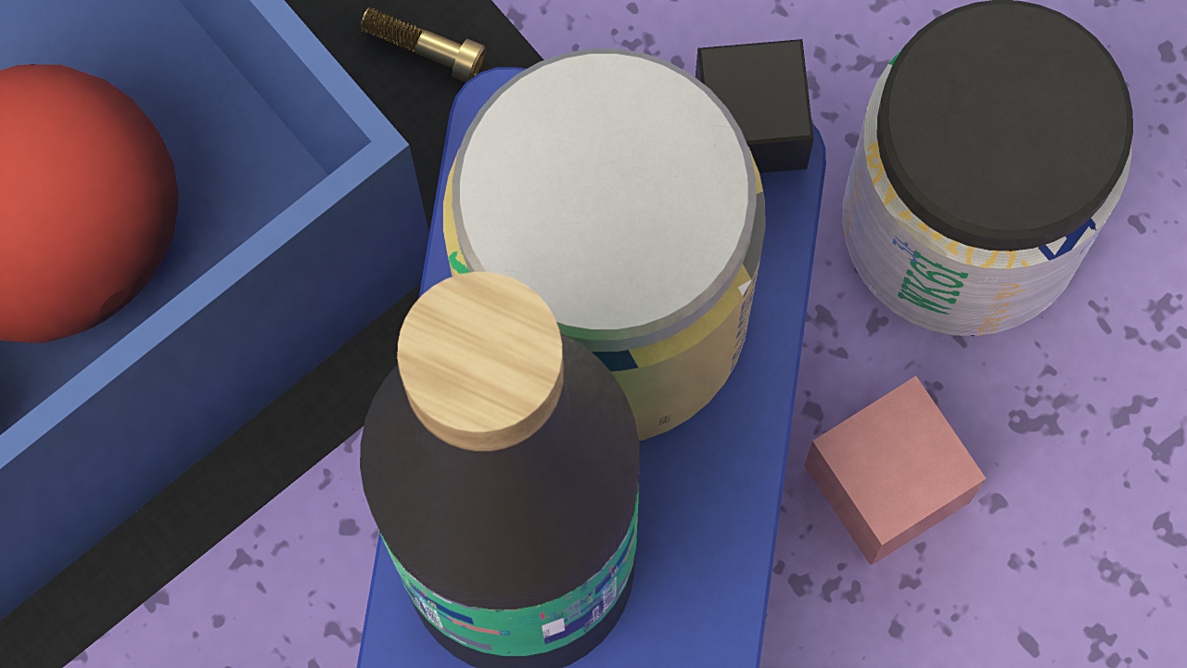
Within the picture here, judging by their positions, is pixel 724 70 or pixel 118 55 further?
pixel 118 55

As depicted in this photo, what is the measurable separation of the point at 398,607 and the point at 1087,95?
22.6 centimetres

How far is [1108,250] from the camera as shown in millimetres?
837

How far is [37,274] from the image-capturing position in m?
0.765

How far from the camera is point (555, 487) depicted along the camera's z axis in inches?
22.33

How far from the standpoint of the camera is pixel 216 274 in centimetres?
71.2

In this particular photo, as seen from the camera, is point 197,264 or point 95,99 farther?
point 197,264

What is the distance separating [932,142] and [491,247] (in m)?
0.152

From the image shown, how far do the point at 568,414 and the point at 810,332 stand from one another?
0.934ft

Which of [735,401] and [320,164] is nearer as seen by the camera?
[735,401]

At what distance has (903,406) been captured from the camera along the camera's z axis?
79.0cm

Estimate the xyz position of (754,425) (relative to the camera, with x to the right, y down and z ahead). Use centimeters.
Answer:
(4.3, 2.4, 74.4)

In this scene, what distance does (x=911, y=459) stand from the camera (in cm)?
78.6

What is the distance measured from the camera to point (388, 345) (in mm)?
831

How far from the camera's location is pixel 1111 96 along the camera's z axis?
743mm

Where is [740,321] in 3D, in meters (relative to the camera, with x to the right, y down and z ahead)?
(0.036, -0.003, 0.690)

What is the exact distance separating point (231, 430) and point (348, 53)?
0.122m
